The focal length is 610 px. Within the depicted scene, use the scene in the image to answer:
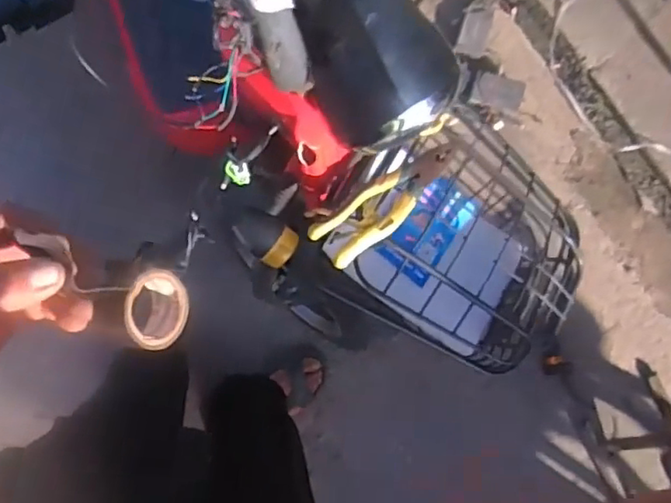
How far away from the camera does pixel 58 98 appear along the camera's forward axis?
1272mm

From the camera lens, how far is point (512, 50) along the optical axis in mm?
1565

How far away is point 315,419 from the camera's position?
142.3 cm

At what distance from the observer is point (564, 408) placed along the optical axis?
58.45 inches

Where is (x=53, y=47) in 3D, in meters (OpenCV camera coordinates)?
(-0.577, -0.418, 1.243)

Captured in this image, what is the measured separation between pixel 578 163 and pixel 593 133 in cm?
8.6

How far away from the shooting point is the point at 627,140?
64.59 inches

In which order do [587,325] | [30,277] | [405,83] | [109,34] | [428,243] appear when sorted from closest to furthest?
[30,277]
[405,83]
[428,243]
[109,34]
[587,325]

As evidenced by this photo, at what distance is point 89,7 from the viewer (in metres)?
1.19

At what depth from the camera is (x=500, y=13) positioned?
5.122 feet

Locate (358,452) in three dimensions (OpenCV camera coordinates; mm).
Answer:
(54, 475, 1430)

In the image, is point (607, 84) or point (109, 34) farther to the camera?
point (607, 84)

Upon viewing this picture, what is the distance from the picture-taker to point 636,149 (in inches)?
62.98

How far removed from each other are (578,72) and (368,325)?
87.3 centimetres

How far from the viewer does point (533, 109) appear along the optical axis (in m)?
1.56

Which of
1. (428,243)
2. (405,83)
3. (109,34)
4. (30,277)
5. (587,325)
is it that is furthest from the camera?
(587,325)

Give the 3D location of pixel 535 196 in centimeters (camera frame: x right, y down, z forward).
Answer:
(24.5, -6.7, 74.5)

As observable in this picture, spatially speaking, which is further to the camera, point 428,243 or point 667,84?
point 667,84

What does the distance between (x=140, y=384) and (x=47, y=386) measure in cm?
64.9

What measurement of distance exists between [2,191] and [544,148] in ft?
4.19

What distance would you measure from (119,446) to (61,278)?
1.588 ft

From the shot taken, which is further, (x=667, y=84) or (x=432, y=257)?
(x=667, y=84)

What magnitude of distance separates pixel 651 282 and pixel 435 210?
3.621ft
